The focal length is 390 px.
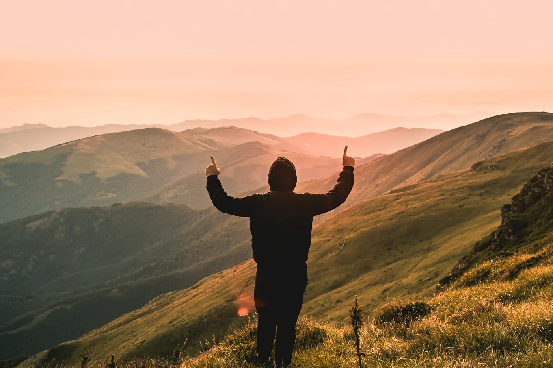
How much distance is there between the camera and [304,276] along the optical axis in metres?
7.04

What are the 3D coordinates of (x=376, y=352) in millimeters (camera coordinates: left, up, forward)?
(-1545, -2624, 5967)

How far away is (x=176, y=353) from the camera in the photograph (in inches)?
335

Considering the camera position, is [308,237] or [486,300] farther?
[486,300]

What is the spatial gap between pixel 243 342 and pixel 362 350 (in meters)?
2.71

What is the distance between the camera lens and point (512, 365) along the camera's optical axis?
4.31 m

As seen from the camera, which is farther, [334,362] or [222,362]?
[222,362]

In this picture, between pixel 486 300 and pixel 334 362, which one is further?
pixel 486 300

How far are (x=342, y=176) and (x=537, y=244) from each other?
19.6 metres

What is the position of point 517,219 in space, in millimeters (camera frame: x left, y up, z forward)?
(-19940, -2977, 31967)

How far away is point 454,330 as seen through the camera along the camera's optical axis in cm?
613

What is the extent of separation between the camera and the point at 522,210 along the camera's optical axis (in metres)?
38.0

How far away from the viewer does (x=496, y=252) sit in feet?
94.1

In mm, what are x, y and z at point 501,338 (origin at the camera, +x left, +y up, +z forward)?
(-3059, -2111, 5217)

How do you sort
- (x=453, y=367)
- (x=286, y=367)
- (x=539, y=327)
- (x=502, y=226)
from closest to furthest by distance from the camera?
(x=453, y=367) < (x=539, y=327) < (x=286, y=367) < (x=502, y=226)

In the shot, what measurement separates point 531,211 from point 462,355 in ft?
111

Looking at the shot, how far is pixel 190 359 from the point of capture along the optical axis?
8.42m

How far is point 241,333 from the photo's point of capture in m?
8.40

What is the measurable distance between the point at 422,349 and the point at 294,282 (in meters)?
2.30

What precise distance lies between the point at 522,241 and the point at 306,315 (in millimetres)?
24284

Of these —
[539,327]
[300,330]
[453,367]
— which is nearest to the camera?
[453,367]

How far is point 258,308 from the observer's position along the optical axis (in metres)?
6.83

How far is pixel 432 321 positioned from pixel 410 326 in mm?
637
